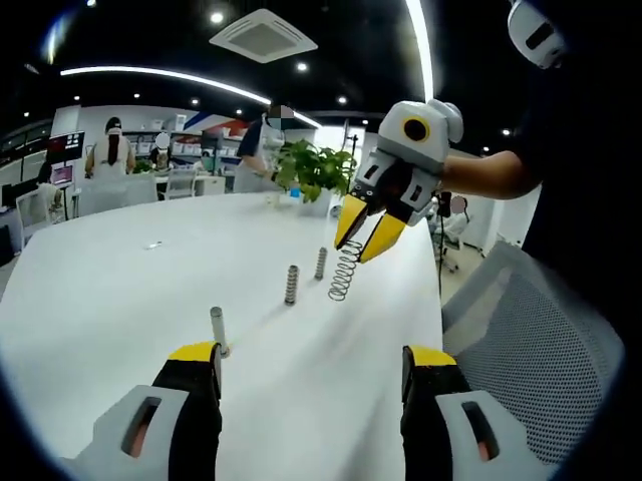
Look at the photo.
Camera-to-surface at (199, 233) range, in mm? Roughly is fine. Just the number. 501
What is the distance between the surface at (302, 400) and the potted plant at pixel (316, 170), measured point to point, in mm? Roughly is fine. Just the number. 820
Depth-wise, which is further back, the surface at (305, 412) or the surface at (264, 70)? surface at (264, 70)
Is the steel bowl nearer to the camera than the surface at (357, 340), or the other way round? no steel bowl in this image
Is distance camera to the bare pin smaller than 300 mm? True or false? true
